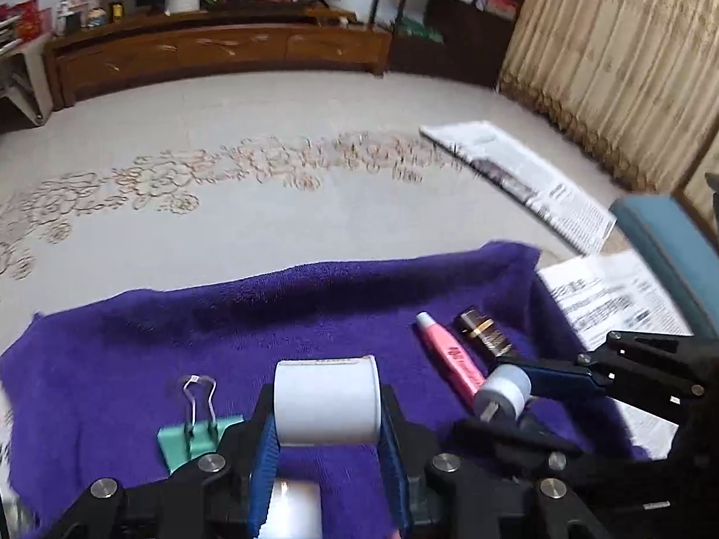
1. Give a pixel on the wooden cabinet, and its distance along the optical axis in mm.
<216, 54>, 1400 mm
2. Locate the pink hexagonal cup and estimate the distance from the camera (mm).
not visible
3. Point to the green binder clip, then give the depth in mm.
<189, 433>, 146 mm
